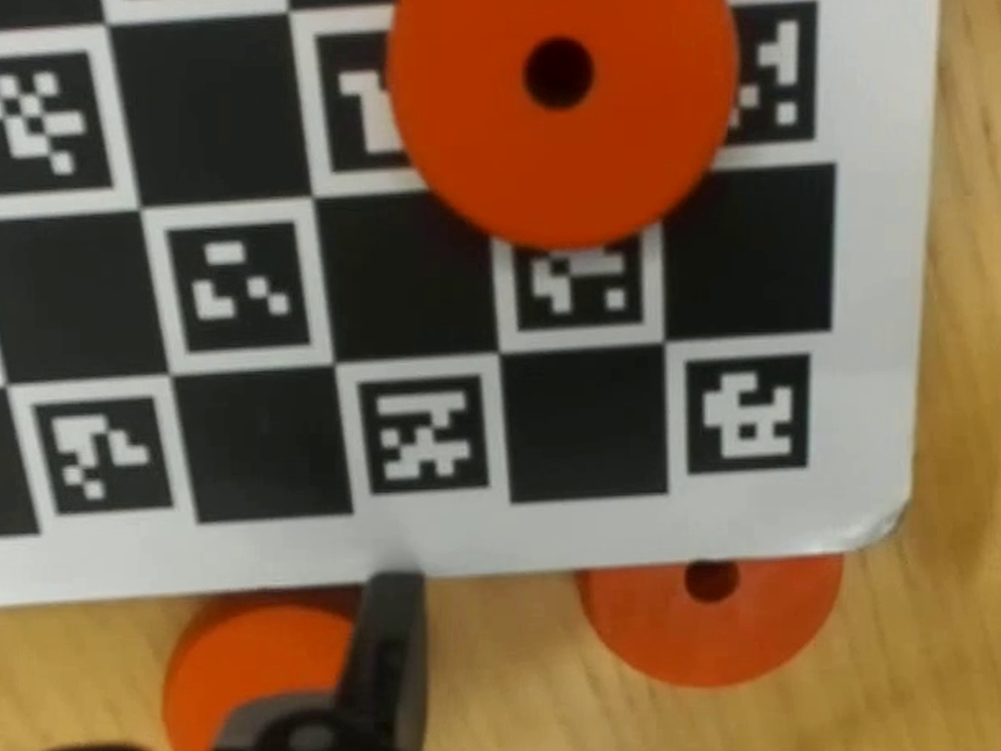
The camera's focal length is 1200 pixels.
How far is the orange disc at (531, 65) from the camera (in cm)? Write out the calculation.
Physical size ≈ 3.6 cm
Edges: (388, 65), (736, 65)
Apparent size = 736 − 388 = 348 px
Depth = focal length × physical size / apparent size = 1200 × 3.6 / 348 = 12.4 cm
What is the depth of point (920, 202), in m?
0.139
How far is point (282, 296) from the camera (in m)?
0.143
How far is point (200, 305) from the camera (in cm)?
14.3
